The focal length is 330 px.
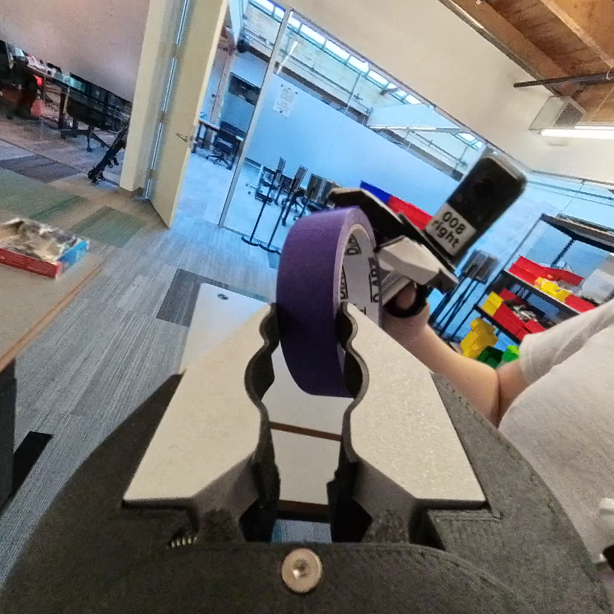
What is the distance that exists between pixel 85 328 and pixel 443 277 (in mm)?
2101

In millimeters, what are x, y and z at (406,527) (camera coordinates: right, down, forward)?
(19, 42, 59)

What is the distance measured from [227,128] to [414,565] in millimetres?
5233

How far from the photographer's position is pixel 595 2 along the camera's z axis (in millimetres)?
3152

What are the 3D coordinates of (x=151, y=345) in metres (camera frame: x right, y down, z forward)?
(-0.910, 0.244, 1.965)

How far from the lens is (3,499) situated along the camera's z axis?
97.2 centimetres

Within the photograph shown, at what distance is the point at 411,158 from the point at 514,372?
478.9 centimetres

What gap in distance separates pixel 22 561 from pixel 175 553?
1.04 inches

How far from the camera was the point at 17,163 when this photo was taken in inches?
140.83

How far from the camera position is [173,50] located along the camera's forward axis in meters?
3.76

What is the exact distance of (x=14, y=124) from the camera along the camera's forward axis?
15.321ft

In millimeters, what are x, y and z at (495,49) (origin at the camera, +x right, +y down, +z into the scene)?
(2233, -2982, 4223)

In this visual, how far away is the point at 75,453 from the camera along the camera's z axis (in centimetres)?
123.6

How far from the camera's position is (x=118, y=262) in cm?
267.1

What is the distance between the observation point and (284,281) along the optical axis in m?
0.14

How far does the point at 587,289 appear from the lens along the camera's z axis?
3293 mm

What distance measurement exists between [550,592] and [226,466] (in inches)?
2.30
